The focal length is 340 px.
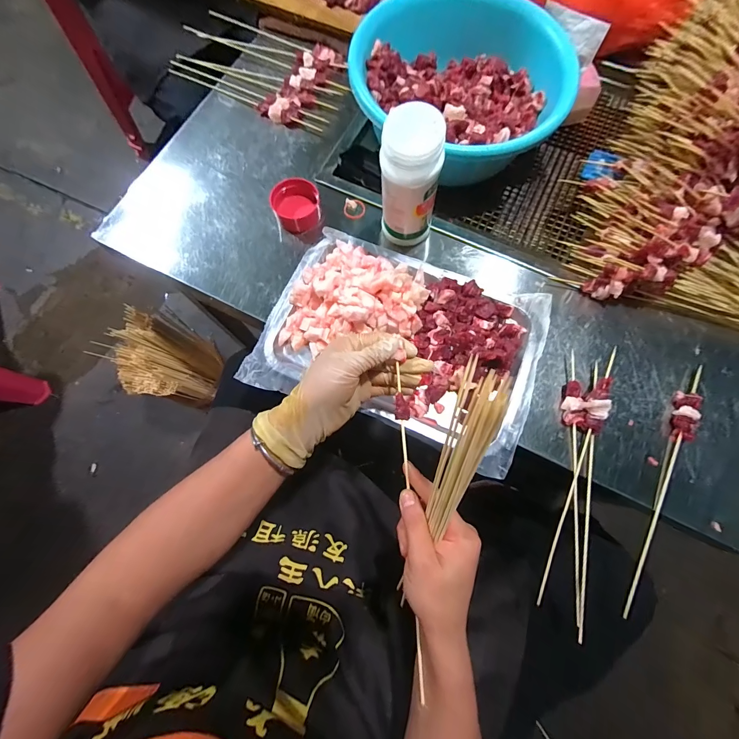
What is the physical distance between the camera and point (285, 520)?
455 mm

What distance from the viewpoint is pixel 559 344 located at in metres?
0.43

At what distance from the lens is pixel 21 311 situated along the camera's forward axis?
1068 millimetres

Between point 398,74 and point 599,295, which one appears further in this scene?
point 398,74

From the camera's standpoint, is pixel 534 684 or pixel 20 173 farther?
pixel 20 173

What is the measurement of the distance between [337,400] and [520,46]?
1.901 ft

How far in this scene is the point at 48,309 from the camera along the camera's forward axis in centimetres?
106.1

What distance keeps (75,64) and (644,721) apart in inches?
101.55

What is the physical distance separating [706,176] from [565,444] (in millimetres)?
324

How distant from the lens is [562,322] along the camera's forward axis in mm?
436

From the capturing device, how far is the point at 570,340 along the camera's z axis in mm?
429

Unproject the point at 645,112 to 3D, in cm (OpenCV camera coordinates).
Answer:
(37.1, -34.6, 45.4)

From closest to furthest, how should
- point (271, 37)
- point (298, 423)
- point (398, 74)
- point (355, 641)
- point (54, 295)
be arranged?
point (298, 423)
point (355, 641)
point (398, 74)
point (271, 37)
point (54, 295)

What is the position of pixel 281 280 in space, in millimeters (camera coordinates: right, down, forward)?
(-120, -121, 461)

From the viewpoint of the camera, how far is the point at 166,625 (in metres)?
0.35

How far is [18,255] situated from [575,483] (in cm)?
159.2

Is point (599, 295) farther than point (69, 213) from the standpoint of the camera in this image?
No

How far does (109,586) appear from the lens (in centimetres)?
24.9

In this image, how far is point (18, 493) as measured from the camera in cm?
87.2

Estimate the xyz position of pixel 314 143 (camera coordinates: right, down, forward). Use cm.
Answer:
(-8.5, -34.7, 51.9)

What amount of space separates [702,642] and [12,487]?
195.5 cm

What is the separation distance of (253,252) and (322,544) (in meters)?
0.41

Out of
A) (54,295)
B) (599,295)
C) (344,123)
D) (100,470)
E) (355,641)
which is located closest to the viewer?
(355,641)
